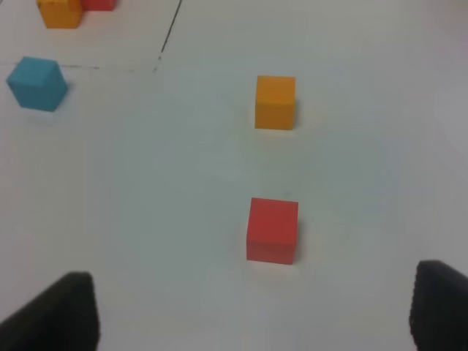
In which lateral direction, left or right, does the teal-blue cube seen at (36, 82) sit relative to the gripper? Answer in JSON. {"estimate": "left"}
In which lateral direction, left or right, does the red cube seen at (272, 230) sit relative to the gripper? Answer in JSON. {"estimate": "right"}
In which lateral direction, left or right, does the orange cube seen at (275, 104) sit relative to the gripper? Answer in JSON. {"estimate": "right"}
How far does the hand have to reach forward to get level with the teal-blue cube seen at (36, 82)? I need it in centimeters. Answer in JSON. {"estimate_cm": 33.2}
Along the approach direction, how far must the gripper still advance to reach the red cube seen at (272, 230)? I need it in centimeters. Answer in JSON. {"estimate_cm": 19.3}
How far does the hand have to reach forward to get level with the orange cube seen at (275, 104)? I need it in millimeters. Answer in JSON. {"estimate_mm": 306}
